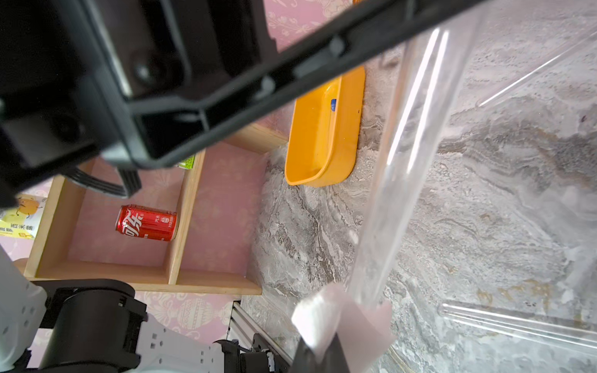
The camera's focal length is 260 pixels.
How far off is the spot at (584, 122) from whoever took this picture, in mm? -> 204 mm or so.
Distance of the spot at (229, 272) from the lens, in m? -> Around 0.813 m.
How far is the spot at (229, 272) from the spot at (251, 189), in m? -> Close to 0.256 m.
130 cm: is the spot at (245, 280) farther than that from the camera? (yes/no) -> No.
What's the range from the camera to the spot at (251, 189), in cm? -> Depth: 86.9 cm.
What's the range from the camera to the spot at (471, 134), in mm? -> Roughly 286 mm from the viewpoint.
